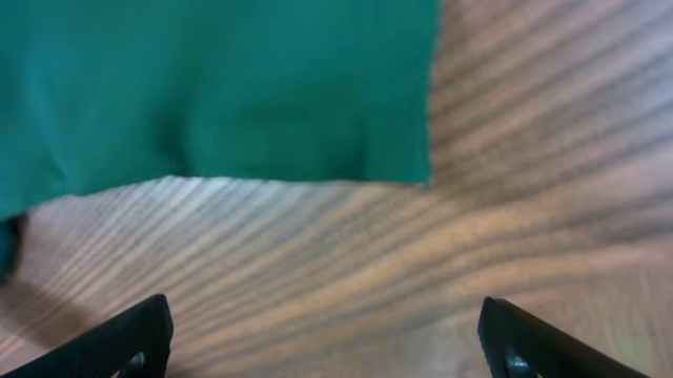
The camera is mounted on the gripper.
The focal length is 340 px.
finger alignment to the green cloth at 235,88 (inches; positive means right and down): -1.5, -2.0
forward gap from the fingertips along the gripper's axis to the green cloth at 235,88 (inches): 2.6
